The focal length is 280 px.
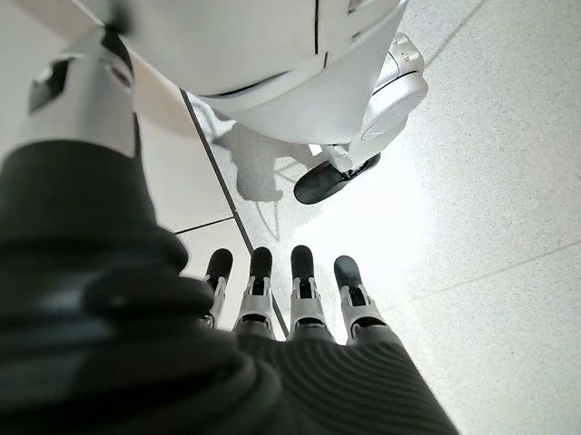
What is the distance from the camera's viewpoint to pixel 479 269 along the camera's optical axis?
55.0 cm

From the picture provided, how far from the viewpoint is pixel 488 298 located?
548 mm

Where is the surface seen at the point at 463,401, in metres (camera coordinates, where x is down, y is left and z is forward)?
(0.381, -0.365, 0.552)

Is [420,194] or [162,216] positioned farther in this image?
[420,194]

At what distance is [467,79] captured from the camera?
0.547 m

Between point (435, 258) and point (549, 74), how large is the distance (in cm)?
39.2

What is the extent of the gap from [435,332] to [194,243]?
1.634 feet

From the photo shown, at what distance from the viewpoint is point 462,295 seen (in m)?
0.554

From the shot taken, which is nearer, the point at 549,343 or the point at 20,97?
the point at 20,97

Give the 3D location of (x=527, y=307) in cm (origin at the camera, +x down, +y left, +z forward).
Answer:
(19.7, -47.5, 53.8)

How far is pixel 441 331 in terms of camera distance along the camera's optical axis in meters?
0.558

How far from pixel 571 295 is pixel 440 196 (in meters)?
0.286

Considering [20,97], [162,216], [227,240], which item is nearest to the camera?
[20,97]

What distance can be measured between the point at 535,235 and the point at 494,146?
0.180m

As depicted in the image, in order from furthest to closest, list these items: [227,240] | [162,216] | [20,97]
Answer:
1. [227,240]
2. [162,216]
3. [20,97]

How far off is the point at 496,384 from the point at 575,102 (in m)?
0.540

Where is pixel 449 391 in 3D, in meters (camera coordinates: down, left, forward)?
(0.366, -0.341, 0.555)

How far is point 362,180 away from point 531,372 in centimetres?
46.9

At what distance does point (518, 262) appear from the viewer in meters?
0.540

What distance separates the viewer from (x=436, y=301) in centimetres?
56.0

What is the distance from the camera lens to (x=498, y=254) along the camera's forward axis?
0.545m

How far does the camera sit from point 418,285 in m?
0.564
